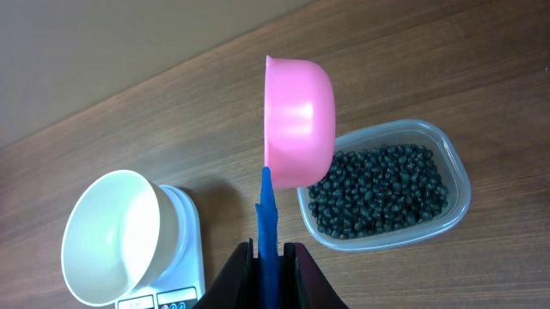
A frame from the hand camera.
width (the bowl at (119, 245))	0.17m
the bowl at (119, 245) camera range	0.42m
